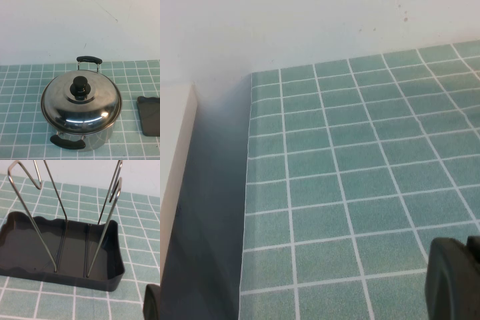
Q1. What distance separates the spot at (471,78) from the camera?
A1. 0.531 metres.

Q2. Work out how far the spot at (331,45) is from the camera's viewpoint.
A2. 0.601 metres.

Q3. distance camera the spot at (316,111)
A3. 0.507 metres.

Q4. What's the z-distance of the spot at (458,106) from the camera?
A4. 0.483 metres.

